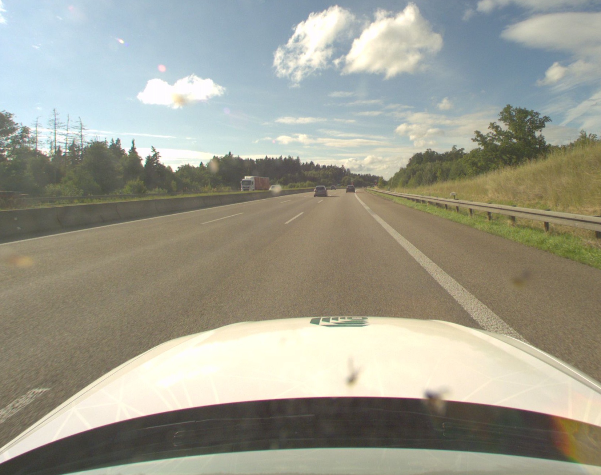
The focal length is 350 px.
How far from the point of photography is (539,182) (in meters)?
14.8

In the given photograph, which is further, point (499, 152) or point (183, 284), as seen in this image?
point (499, 152)

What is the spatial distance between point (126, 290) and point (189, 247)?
3.74m

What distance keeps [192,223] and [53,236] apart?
177 inches

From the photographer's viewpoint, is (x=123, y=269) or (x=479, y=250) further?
(x=479, y=250)

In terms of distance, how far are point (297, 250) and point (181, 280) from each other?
10.0 ft

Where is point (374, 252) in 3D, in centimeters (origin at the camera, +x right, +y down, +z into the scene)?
(165, 32, 781)

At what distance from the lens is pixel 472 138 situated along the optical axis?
57.8m

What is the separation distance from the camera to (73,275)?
663cm

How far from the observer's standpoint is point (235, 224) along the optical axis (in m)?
14.7

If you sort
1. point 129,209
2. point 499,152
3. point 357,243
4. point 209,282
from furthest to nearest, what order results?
1. point 499,152
2. point 129,209
3. point 357,243
4. point 209,282

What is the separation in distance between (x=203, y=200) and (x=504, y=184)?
21.1 meters

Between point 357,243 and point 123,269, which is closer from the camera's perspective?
point 123,269

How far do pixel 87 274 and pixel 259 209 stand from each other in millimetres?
16403

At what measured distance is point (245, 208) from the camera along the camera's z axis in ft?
79.2

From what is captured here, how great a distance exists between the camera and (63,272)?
275 inches

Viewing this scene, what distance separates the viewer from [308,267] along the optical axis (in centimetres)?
659

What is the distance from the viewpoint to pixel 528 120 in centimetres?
5749

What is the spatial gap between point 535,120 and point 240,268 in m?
65.3

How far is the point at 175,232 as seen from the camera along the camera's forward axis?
12.5 meters

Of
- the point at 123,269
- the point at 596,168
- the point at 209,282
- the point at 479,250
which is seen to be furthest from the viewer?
the point at 596,168

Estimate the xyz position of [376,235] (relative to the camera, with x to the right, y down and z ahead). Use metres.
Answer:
(2.29, -0.07, 10.44)

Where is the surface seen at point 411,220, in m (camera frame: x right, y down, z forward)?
(4.68, -0.71, 14.51)
